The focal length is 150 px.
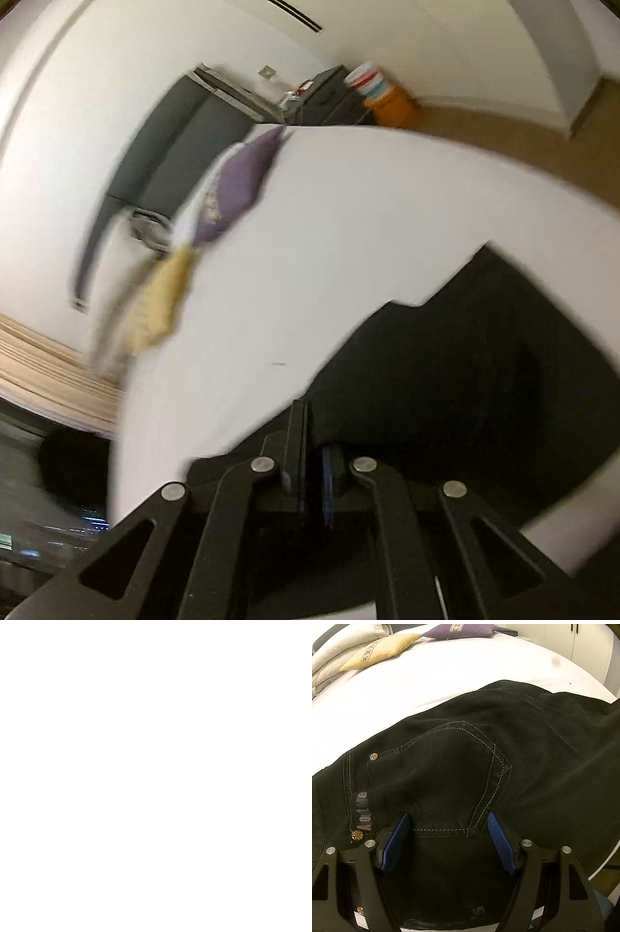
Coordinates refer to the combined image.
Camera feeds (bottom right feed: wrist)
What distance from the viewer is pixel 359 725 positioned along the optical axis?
0.25 meters

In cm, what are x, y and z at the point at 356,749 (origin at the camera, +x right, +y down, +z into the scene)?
(-13.3, -3.7, 14.3)

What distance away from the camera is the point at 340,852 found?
5.5 cm

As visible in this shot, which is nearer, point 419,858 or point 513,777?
point 419,858

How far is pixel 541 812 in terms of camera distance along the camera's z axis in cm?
12.1

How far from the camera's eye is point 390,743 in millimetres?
152

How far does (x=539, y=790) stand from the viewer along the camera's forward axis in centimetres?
13.0

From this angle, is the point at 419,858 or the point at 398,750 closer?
the point at 419,858

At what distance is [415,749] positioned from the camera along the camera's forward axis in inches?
5.57

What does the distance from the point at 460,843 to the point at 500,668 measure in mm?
425

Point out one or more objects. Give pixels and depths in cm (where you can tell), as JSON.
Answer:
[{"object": "white bed", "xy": [452, 676], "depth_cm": 30.5}, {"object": "purple cushion", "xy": [462, 631]}, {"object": "folded duvet", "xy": [324, 659]}, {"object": "yellow cushion", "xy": [381, 650]}]

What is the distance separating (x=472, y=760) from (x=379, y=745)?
0.11 metres

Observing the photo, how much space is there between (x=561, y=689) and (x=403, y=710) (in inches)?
15.17

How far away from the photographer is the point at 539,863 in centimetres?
6.0

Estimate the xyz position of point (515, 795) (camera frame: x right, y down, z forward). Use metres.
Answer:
(0.045, 0.016, 0.129)

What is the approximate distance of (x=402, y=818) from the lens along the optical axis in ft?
0.34

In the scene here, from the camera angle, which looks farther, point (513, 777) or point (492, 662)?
point (492, 662)
